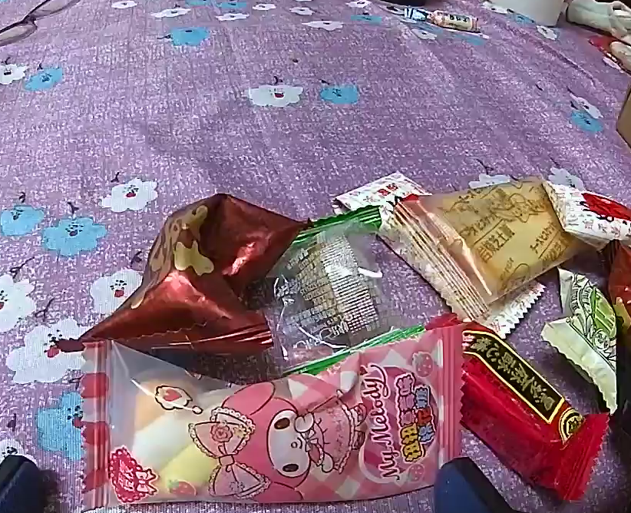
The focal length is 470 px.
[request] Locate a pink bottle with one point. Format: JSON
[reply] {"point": null}
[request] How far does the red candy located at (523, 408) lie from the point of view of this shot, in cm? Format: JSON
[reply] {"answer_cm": 11.1}
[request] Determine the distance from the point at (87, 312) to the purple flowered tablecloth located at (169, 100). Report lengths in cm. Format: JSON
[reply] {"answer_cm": 12.2}
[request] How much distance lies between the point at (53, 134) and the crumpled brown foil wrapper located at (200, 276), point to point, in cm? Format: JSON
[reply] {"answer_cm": 13.6}
